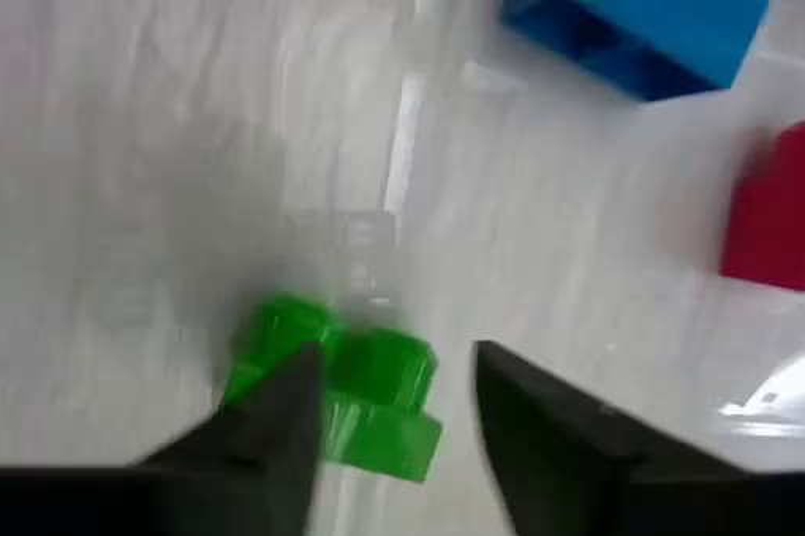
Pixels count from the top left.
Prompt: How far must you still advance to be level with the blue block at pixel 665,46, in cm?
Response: Close to 5.7 centimeters.

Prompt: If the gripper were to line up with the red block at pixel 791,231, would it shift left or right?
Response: For the red block at pixel 791,231, it's right.

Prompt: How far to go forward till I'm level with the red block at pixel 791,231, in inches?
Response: That'd be 2.9 inches.

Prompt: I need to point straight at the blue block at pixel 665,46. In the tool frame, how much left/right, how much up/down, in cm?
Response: It's 7.5 centimeters to the right and 6.9 centimeters up in the gripper's frame.

